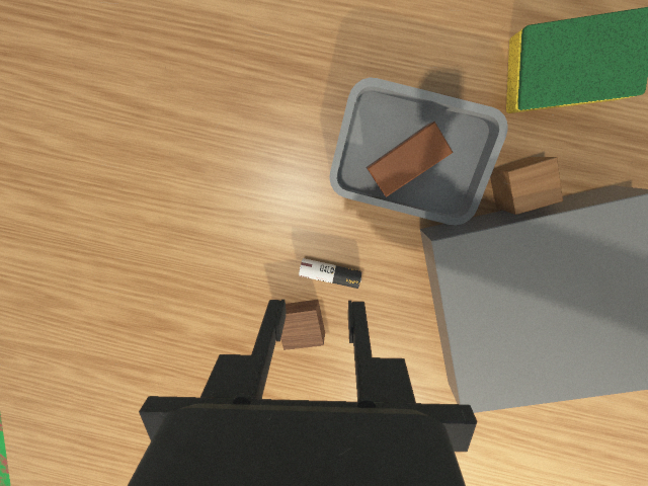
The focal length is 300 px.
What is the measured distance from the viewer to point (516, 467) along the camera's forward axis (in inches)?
16.46

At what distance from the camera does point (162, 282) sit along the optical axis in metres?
0.384

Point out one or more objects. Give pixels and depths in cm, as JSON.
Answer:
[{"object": "box", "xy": [544, 300], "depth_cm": 29.7}, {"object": "sponge", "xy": [578, 61], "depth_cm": 25.9}, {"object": "battery", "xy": [330, 273], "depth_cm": 34.0}, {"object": "block", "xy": [409, 159], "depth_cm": 28.8}, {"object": "cube", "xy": [527, 184], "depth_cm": 27.7}, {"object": "tray", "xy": [397, 122], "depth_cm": 30.7}]

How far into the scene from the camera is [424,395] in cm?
39.8

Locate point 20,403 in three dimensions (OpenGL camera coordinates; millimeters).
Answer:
(-462, -245, -461)

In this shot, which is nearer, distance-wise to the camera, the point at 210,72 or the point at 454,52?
the point at 454,52

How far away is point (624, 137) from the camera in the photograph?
0.297 metres

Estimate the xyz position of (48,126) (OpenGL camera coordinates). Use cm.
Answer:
(-31.1, 13.2, -34.1)

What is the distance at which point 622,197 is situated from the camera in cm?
26.9

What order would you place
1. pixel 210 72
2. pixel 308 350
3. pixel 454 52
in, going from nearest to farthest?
pixel 454 52 < pixel 210 72 < pixel 308 350

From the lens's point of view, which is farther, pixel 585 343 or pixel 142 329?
pixel 142 329

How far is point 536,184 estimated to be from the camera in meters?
0.277

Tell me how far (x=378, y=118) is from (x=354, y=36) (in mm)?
79

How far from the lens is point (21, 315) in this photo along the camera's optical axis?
0.416m

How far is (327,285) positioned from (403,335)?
0.115 metres

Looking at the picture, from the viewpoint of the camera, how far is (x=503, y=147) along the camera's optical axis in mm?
309

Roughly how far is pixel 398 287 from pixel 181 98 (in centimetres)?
31.8

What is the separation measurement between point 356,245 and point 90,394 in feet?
1.476
